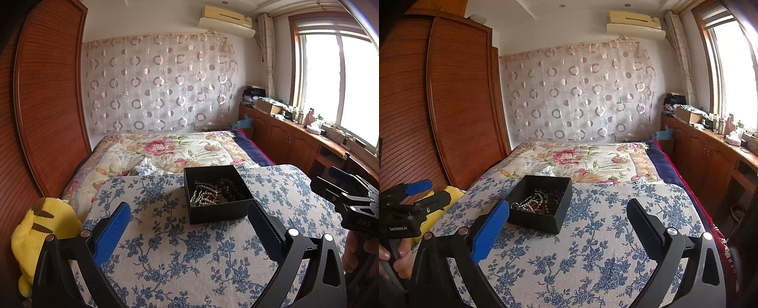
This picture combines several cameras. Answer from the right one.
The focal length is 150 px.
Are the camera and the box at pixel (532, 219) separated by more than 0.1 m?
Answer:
Yes
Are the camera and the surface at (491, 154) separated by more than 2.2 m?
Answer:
No
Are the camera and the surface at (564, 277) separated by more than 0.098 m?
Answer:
Yes
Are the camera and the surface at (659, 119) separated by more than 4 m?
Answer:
No
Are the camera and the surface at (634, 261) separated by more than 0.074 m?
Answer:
Yes
